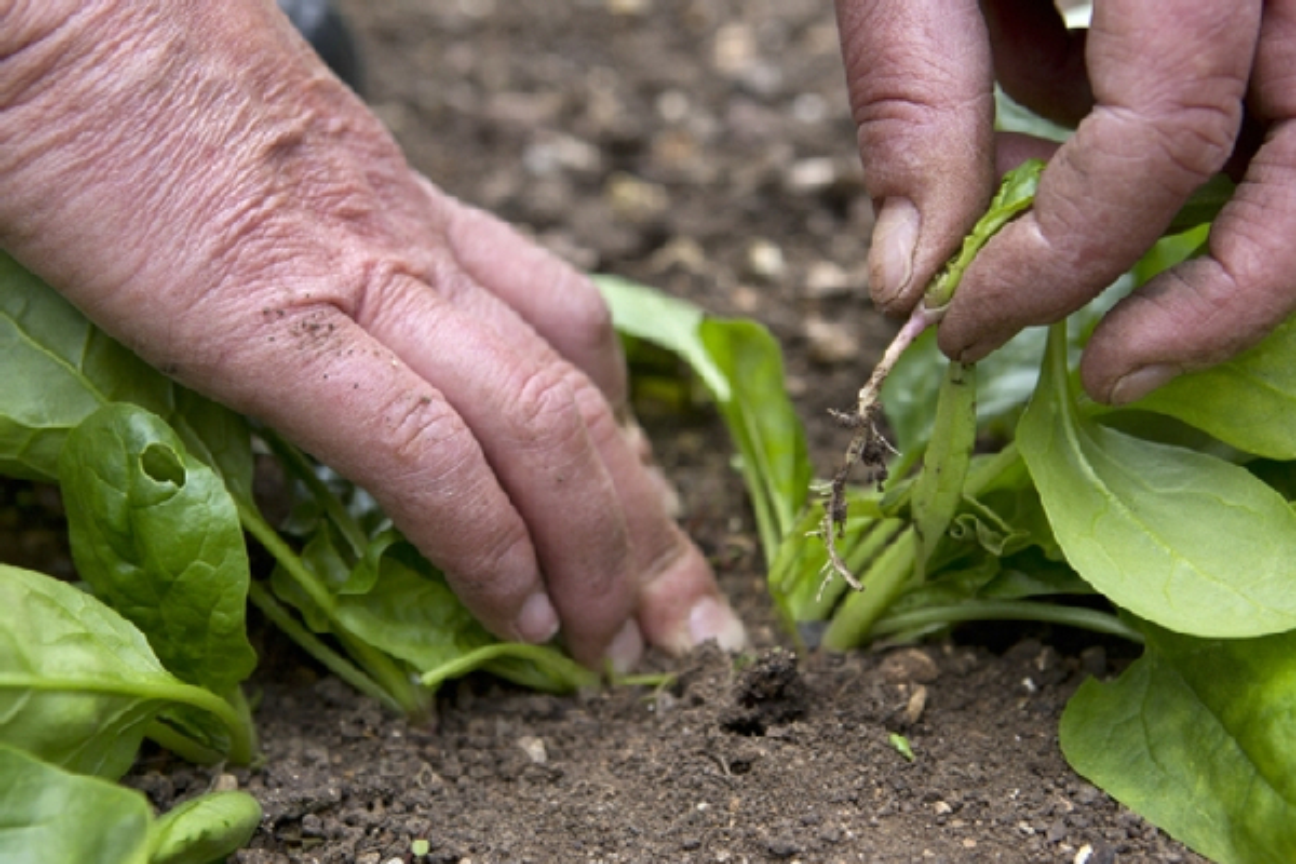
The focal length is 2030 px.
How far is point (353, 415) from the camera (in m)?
0.33
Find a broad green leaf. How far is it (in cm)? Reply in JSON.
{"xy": [160, 543], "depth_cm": 32.0}
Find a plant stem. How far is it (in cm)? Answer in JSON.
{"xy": [1005, 614], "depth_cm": 35.7}
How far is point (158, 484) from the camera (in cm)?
31.6
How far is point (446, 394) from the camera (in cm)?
34.6
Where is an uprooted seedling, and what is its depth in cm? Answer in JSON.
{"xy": [912, 329], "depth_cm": 30.8}
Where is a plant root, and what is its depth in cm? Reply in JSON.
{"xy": [865, 446], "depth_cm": 31.7}
